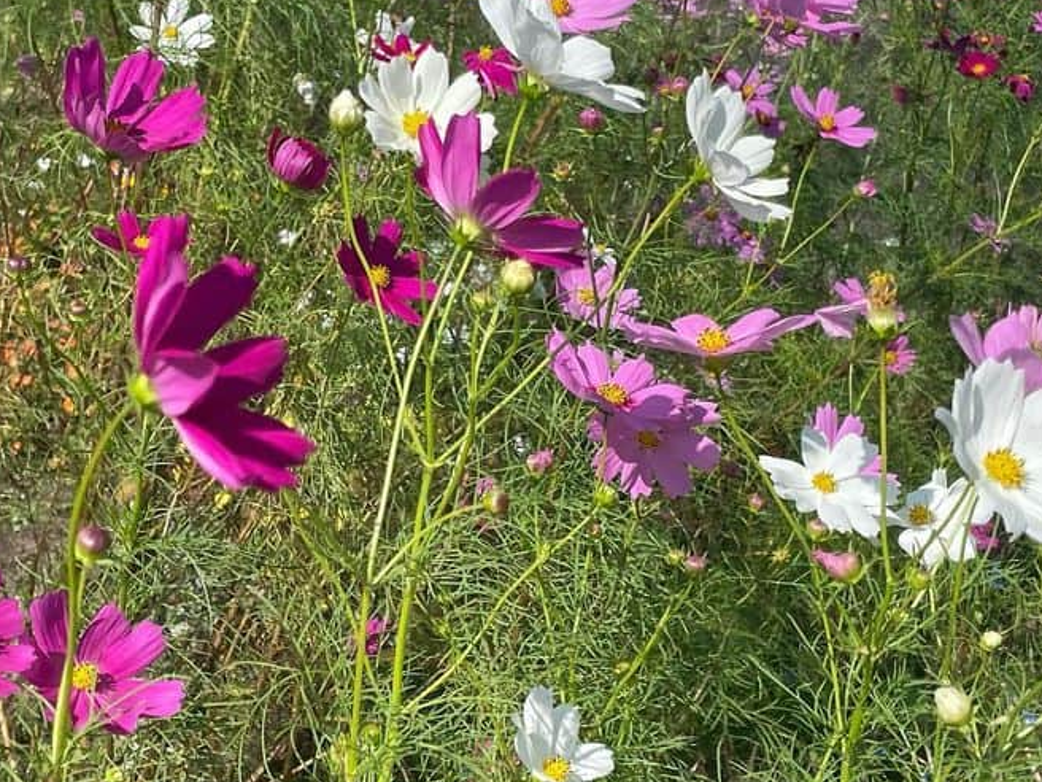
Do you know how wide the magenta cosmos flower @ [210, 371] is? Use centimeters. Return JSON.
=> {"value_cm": 7.6}
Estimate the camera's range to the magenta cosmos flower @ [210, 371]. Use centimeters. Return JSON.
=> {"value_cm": 59.1}
